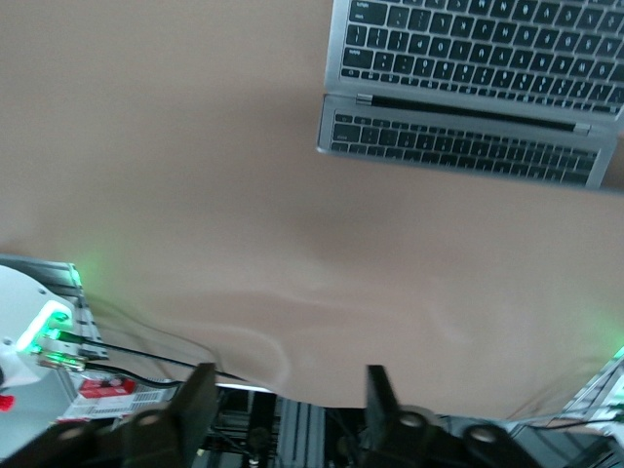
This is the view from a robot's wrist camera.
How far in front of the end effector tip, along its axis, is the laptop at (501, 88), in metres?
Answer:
0.209 metres along the approach axis.
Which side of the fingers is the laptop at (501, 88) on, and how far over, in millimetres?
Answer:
187 millimetres to the right or so.
